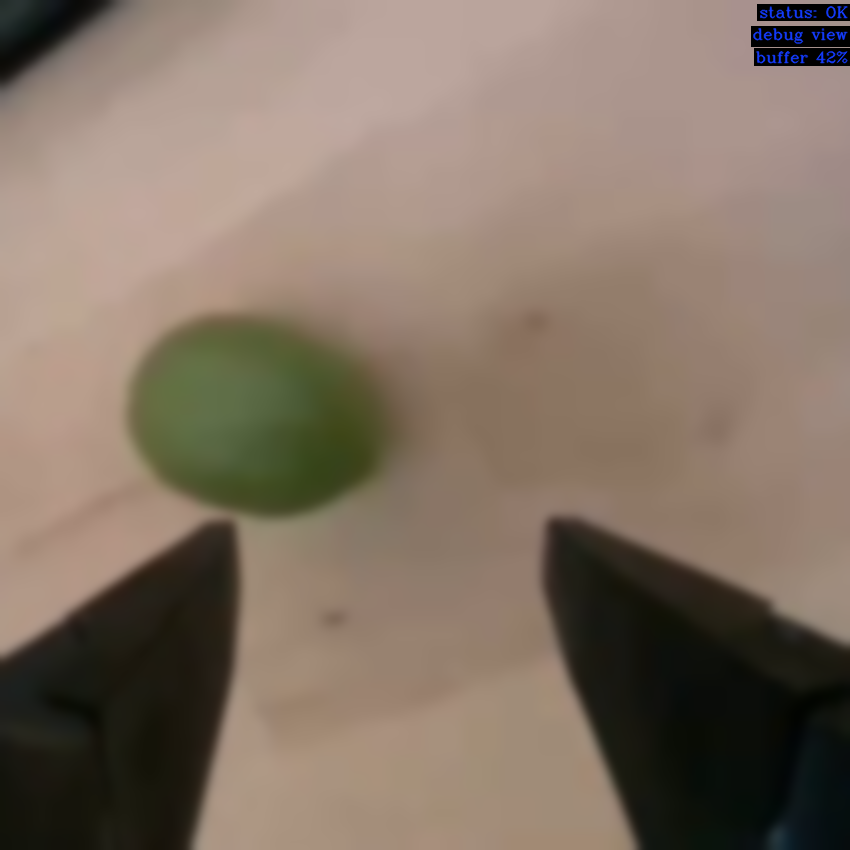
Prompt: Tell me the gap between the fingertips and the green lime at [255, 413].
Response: roughly 6 cm

